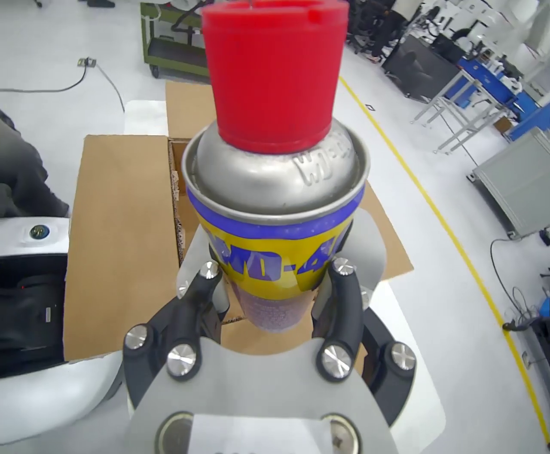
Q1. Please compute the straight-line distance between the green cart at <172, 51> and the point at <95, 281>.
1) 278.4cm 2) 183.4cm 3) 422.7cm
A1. 2

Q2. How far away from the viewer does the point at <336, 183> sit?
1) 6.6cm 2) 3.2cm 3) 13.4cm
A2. 1

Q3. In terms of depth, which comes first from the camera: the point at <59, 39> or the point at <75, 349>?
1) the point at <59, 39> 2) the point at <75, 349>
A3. 2

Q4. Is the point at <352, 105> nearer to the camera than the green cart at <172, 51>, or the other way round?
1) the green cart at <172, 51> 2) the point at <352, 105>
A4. 1

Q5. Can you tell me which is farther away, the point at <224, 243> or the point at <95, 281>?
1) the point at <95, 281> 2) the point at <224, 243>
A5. 1

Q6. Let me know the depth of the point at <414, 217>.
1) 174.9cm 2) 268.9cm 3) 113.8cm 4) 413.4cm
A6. 1

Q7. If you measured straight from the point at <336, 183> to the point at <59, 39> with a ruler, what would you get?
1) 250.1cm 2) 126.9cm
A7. 1

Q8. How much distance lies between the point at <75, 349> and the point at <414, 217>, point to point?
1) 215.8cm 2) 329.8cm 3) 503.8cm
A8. 1

